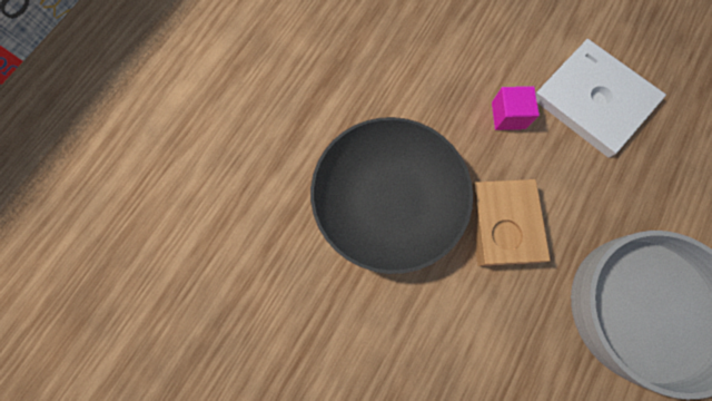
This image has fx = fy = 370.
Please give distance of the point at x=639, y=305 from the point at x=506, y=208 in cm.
14 centimeters

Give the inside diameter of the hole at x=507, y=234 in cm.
3 centimeters

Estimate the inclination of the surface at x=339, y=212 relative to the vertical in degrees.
55°

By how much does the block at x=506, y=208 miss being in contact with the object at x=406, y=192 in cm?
1 centimeter

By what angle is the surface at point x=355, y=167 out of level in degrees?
31°

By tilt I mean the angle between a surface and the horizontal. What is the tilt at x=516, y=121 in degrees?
89°

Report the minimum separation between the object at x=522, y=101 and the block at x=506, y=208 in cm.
6 centimeters

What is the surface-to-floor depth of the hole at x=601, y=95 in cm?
1 centimeter

